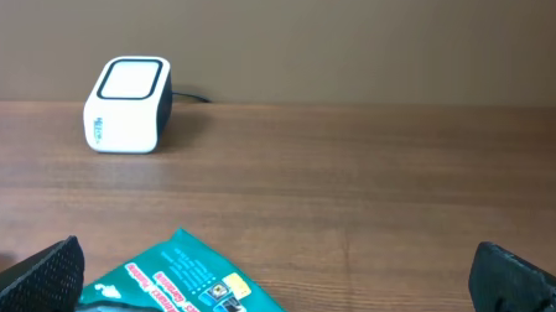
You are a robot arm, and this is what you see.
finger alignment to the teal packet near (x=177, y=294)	Left by 7.1 centimetres, down by 16.2 centimetres
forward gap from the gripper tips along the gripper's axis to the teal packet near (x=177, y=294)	13.2 centimetres
